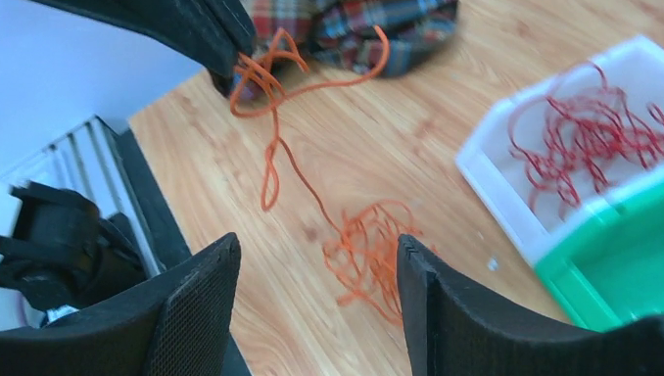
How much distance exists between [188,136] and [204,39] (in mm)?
462

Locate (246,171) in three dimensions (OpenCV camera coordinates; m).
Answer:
(-0.100, -0.019, 0.495)

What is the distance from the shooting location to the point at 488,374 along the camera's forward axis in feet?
0.200

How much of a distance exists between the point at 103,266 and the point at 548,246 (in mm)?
379

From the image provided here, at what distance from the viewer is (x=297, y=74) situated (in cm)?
56.1

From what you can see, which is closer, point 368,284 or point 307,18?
point 368,284

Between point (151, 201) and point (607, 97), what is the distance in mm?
505

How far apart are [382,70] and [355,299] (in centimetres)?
27.3

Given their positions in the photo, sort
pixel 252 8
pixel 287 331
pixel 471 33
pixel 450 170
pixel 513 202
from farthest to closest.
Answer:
pixel 471 33 > pixel 252 8 > pixel 450 170 > pixel 287 331 > pixel 513 202

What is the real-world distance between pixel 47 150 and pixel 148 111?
16.4cm

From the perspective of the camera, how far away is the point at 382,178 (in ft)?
1.441

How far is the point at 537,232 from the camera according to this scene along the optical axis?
322mm

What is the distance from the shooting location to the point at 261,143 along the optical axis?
1.682 feet

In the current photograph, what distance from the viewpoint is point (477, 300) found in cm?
8.7

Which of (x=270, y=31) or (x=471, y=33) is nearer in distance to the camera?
(x=270, y=31)

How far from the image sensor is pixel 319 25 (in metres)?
0.516

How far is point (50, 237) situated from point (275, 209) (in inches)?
8.04

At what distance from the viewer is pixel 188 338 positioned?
0.094m

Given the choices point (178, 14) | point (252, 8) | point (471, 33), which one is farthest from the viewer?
point (471, 33)

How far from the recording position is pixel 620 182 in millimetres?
358

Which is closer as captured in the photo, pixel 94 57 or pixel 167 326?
pixel 167 326

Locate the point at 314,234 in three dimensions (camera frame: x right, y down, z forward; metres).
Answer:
(-0.017, 0.047, 0.425)

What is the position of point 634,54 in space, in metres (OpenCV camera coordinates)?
(0.255, -0.113, 0.349)
